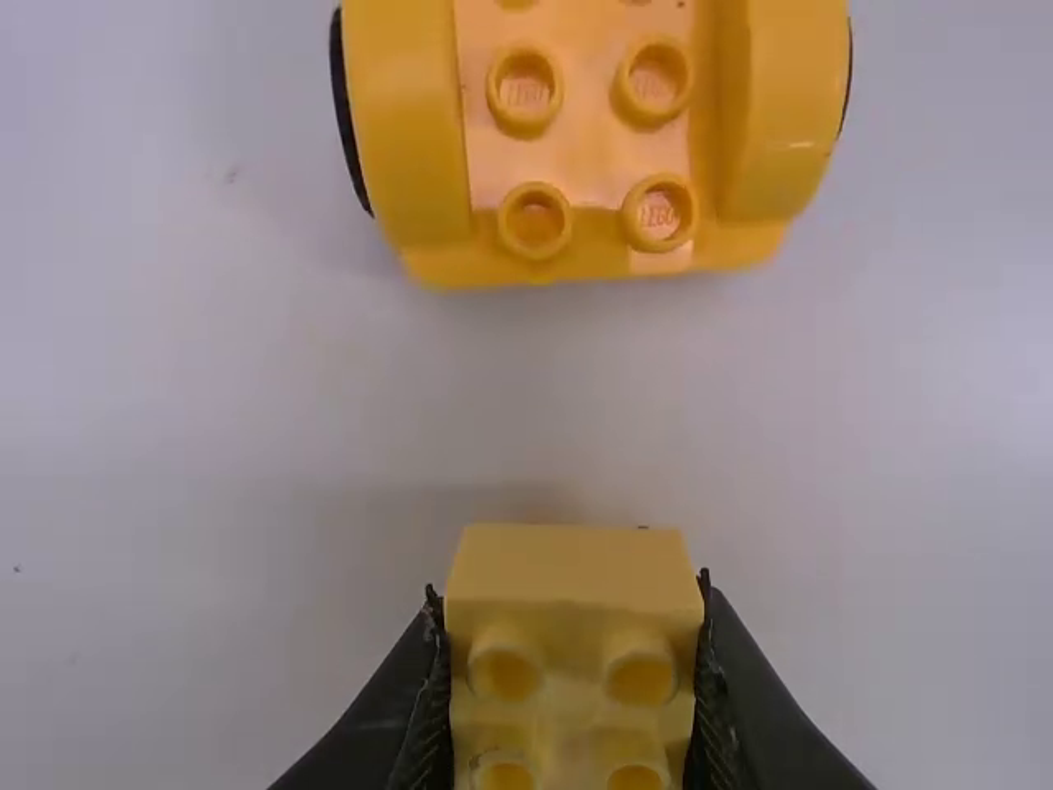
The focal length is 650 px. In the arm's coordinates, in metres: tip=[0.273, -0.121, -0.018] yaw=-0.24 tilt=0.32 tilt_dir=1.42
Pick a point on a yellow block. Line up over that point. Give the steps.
Yellow block: pixel (575, 568)
Spot straight below the gripper: (543, 634)
Offset right in the image ≈ 0.004 m
Offset up in the image ≈ 0.013 m
Image right, in the arm's axes = (cos(yaw), sin(yaw)) = (cos(-0.24), sin(-0.24)) = (0.971, -0.238)
Image up, in the arm's axes = (-sin(yaw), cos(yaw)) = (0.238, 0.971)
Move = offset right × image right + offset up × image up = 0.004 × (0.971, -0.238) + 0.013 × (0.238, 0.971) = (0.007, 0.012) m
Target = tip + move = (0.273, -0.121) + (0.007, 0.012) = (0.280, -0.109) m
Distance to move = √(0.007² + 0.012²) = 0.014 m
Lined up before the move (within 0.02 m)? 0.014 < 0.02, so yes
